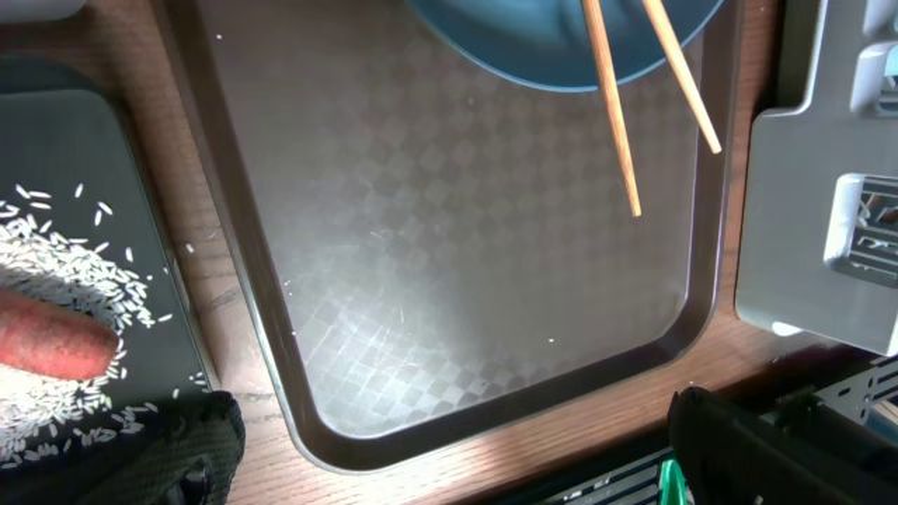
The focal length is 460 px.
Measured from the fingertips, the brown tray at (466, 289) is 0.18 m away.
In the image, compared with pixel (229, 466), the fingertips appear higher.
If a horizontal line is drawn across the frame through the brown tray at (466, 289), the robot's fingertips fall below it.
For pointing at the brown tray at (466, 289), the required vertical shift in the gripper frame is down.
